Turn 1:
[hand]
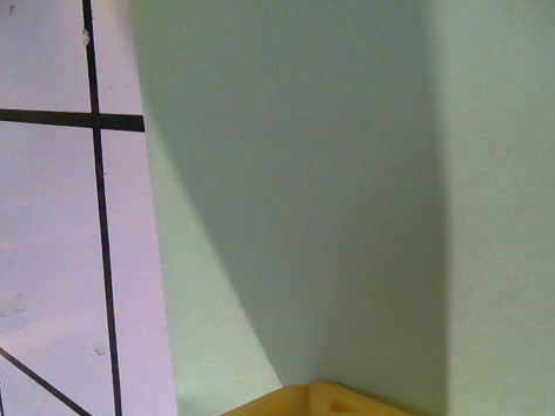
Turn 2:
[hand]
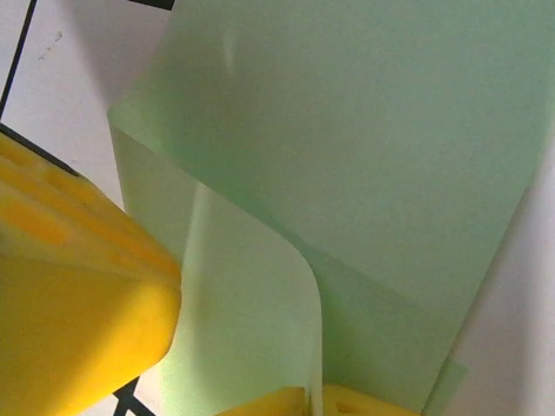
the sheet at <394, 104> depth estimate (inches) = 3.6
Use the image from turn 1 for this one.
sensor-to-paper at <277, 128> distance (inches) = 3.5
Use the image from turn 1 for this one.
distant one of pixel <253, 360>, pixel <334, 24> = pixel <253, 360>
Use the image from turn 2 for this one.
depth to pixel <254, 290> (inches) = 4.0
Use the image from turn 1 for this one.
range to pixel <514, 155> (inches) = 2.5
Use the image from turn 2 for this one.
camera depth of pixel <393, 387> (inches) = 3.3
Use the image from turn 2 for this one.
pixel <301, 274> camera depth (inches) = 3.8
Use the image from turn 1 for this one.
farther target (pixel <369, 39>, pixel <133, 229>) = pixel <133, 229>
